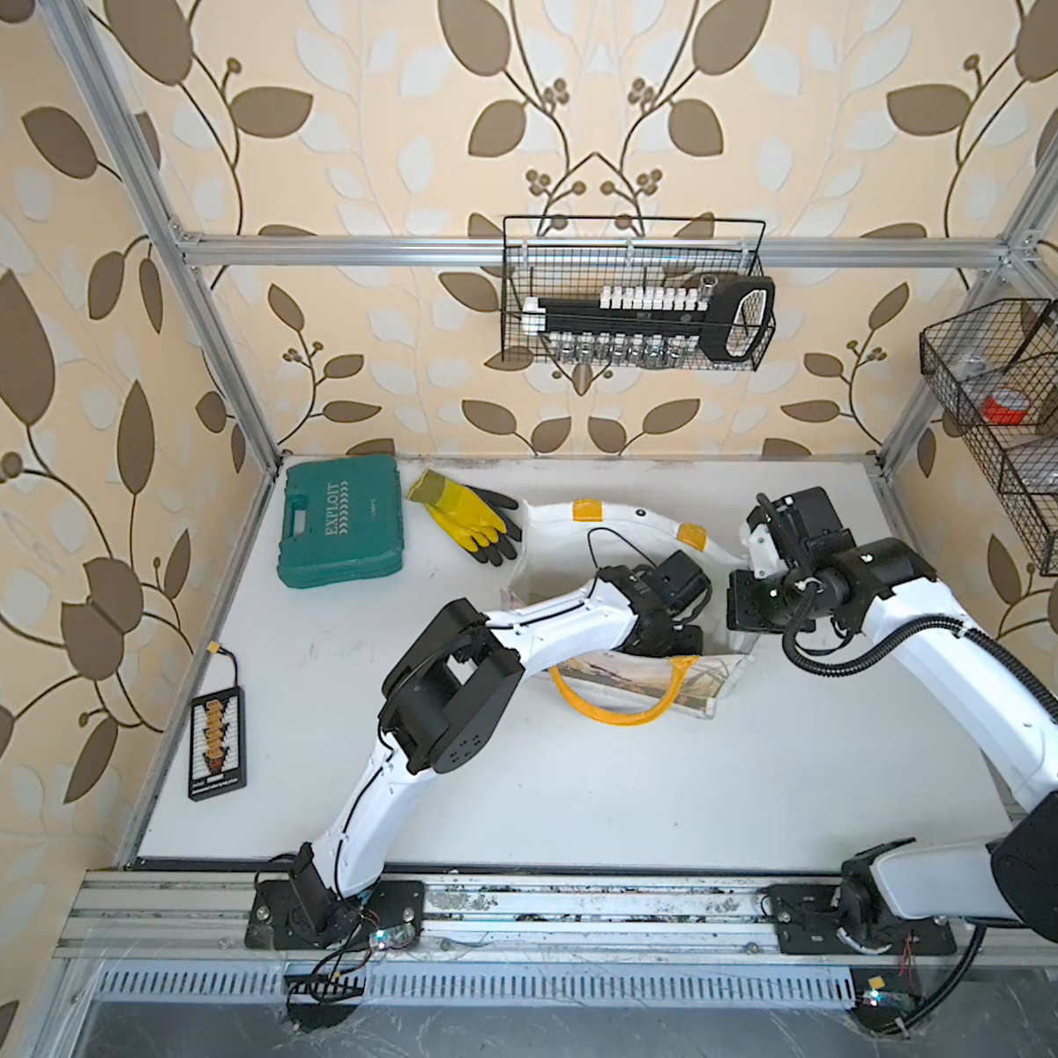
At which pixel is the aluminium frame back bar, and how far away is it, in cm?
(498, 253), 90.7 cm
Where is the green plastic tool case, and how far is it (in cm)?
(340, 518), 107.5 cm
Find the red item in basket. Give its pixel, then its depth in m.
(1001, 408), 0.820 m
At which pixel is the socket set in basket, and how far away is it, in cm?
(729, 316), 85.0 cm
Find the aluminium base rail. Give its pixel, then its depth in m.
(122, 918), 0.766 m
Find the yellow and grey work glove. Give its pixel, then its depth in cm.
(479, 518), 110.9 cm
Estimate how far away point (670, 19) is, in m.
0.741
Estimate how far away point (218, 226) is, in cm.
93.0
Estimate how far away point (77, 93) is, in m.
0.773
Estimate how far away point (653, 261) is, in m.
0.935
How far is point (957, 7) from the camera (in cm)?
73.2
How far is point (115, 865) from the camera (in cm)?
83.7
